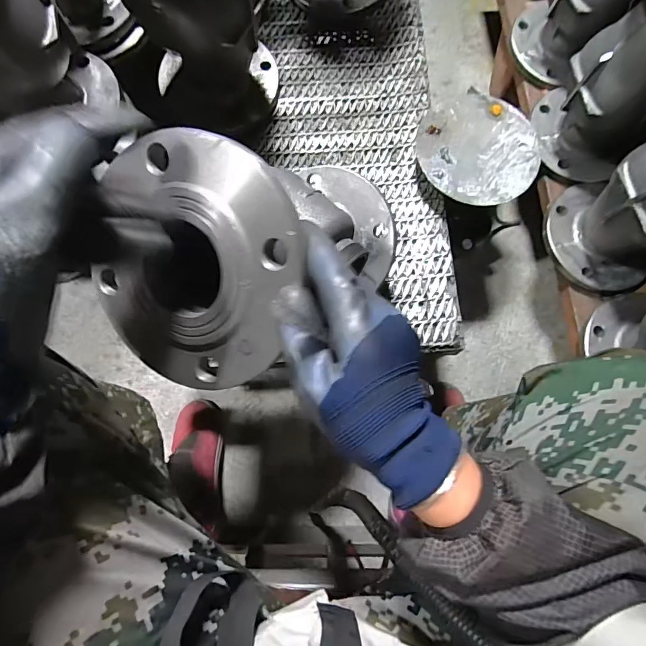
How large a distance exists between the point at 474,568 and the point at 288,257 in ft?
0.68

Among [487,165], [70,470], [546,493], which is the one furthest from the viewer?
[487,165]

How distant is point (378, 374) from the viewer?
231mm

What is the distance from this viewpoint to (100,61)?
1.739 ft

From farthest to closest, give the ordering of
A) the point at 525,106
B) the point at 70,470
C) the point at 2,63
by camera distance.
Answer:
the point at 525,106 → the point at 2,63 → the point at 70,470

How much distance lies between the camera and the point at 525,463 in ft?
0.88

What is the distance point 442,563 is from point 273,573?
0.29m

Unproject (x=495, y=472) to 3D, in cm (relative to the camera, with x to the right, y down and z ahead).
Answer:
(11.2, 9.7, 27.0)

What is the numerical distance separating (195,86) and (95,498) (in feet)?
1.87

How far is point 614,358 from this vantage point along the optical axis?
13.01 inches

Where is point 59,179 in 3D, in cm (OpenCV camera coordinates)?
(-11.9, -6.5, 18.9)

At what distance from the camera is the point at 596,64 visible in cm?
52.3

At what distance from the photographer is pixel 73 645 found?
0.26 metres

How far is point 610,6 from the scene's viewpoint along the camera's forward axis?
0.55m

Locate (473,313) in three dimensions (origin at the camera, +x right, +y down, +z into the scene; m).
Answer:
(0.271, -0.017, 0.747)

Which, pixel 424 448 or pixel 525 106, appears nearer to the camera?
pixel 424 448

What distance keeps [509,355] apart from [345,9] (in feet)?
2.09

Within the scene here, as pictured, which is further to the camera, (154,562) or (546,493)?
(154,562)

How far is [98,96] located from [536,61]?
669 millimetres

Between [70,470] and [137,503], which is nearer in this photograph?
[70,470]

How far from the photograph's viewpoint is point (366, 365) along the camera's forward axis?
0.23 meters

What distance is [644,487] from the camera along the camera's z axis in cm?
28.4

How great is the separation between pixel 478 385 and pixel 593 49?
0.51 m
